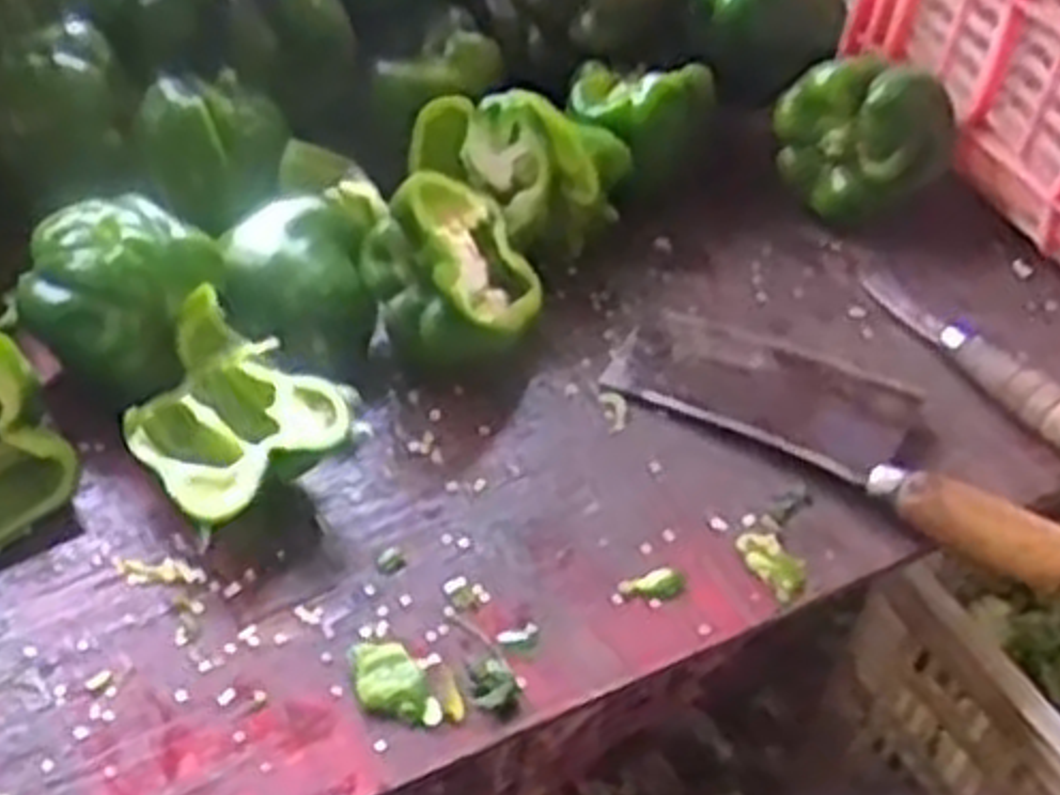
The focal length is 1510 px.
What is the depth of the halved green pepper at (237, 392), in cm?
70.3
